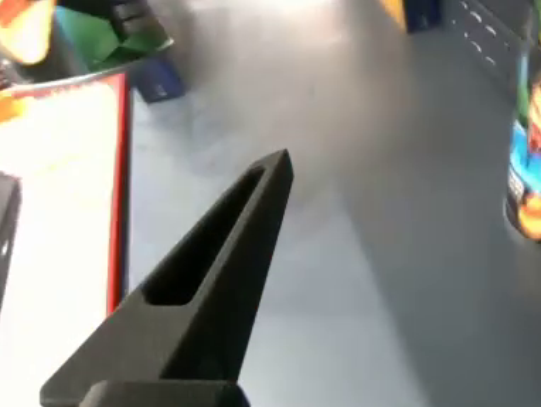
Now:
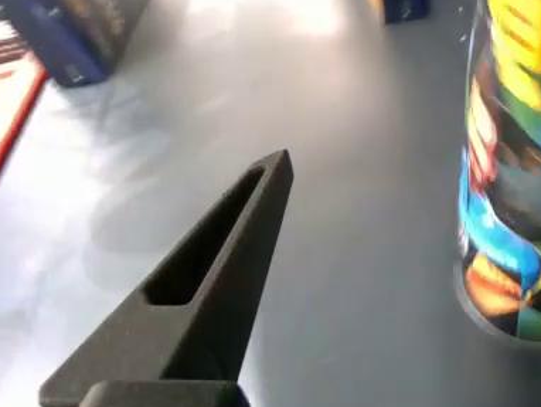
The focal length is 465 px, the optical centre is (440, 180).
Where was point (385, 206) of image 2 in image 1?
[437, 178]
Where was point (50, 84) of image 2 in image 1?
[135, 100]
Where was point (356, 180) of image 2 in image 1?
[410, 161]
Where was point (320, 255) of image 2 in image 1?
[396, 217]
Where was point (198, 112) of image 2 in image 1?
[270, 116]
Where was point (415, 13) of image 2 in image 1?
[430, 25]
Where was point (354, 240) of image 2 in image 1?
[419, 204]
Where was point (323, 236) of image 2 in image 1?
[395, 203]
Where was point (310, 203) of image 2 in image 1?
[379, 180]
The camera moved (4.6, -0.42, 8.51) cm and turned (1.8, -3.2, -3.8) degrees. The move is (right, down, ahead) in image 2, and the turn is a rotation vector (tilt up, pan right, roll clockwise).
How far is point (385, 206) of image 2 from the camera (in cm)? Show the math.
In image 1: (437, 178)
Lens distortion: small
With the camera's turn undone = (437, 178) rotated by (-1.8, 3.2, 3.8) degrees = (463, 193)
Parallax in x = 463 - 385 = 78 px
Pixels from centre = 463 - 440 = 23 px
Depth = (focal length * move right - pixels from centre * move ahead) / parallax = (465 * 4.6 - 23 * 8.51) / 78 = (2139 - 195.73) / 78 = 1943.27 / 78 = 24.9 cm
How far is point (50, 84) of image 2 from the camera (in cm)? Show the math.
In image 1: (135, 100)
Lens distortion: small
With the camera's turn undone = (135, 100) rotated by (-1.8, 3.2, 3.8) degrees = (178, 99)
Parallax in x = 178 - 50 = 128 px
Pixels from centre = 178 - 440 = -262 px
Depth = (focal length * move right - pixels from centre * move ahead) / parallax = (465 * 4.6 - (-262) * 8.51) / 128 = (2139 - (-2229.62)) / 128 = 4368.62 / 128 = 34.1 cm
